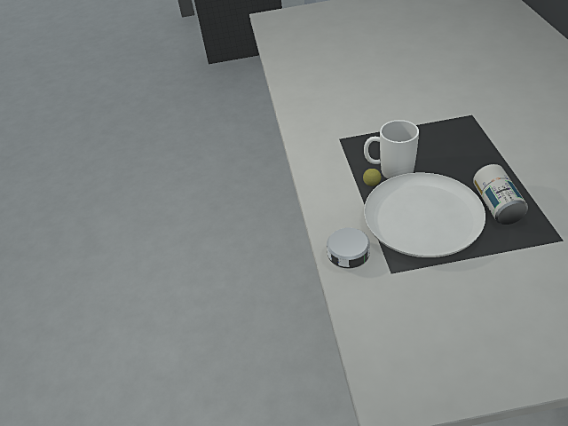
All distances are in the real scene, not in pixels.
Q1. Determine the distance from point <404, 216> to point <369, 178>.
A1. 4.8 inches

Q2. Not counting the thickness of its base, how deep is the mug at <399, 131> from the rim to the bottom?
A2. 4.3 inches

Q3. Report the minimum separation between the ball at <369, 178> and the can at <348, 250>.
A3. 6.0 inches

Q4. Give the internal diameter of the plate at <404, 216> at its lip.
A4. 9.4 inches

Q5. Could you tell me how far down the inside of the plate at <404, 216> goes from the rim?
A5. 0.8 inches

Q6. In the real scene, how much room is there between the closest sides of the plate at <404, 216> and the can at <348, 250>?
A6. 0.6 inches

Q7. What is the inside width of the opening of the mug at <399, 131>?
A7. 3.0 inches

